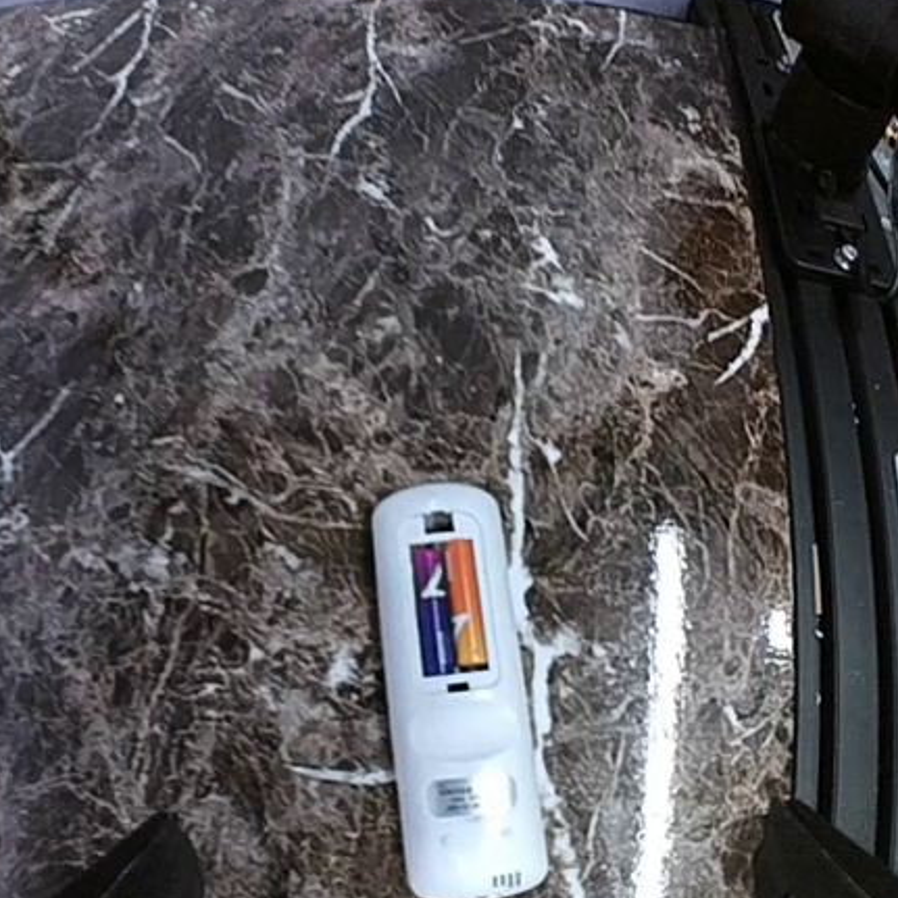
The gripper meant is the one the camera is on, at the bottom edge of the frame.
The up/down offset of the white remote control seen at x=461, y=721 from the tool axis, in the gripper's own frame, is 7 cm down.
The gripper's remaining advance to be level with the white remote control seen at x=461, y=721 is 10 cm.
